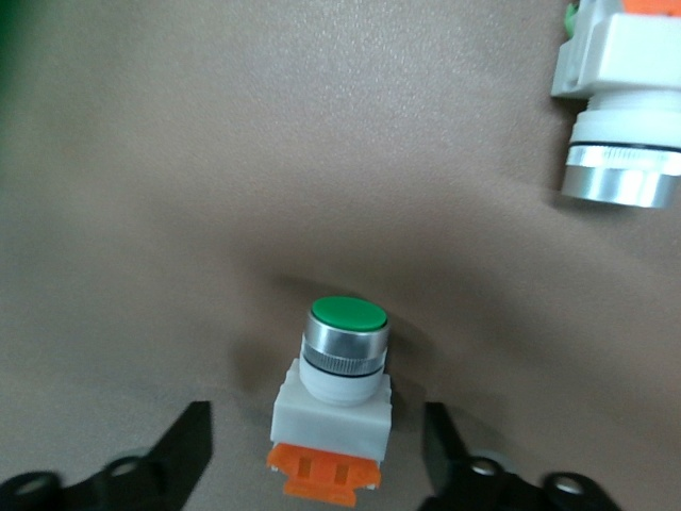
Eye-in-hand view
> In 3D, how far are the fingertips from the green button at (334, 409)?
3.8 cm
